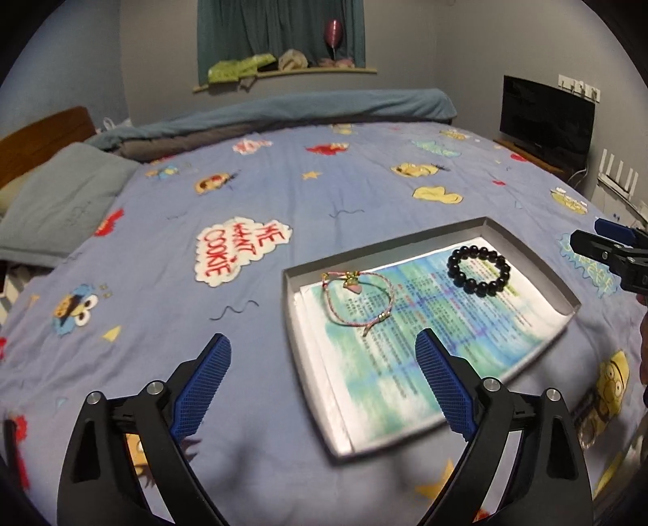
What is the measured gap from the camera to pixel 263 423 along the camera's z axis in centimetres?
17.0

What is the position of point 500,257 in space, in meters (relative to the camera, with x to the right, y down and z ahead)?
(0.228, -0.013, 0.265)

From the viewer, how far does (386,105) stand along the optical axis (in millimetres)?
963

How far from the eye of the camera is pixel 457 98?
1.623m

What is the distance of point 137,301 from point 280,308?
209 millimetres

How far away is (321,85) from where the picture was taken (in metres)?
1.777

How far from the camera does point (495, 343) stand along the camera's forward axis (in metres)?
0.195

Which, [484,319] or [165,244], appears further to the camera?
[165,244]

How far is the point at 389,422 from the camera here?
0.160 m

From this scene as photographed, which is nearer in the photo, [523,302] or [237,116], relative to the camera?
[523,302]

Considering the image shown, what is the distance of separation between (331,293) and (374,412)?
136 millimetres

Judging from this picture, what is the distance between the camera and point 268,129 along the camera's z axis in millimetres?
942

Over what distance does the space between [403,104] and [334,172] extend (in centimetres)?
78.9

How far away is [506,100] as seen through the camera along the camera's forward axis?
1055 millimetres

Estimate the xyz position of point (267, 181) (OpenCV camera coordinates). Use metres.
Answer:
(-0.127, -0.191, 0.524)

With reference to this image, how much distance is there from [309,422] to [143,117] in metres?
2.496

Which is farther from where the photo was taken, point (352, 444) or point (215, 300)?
point (215, 300)

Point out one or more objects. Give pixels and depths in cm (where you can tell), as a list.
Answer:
- black bead bracelet (482, 289)
- shallow grey tray (288, 308): 23.0 cm
- small charm (353, 285): 27.4 cm
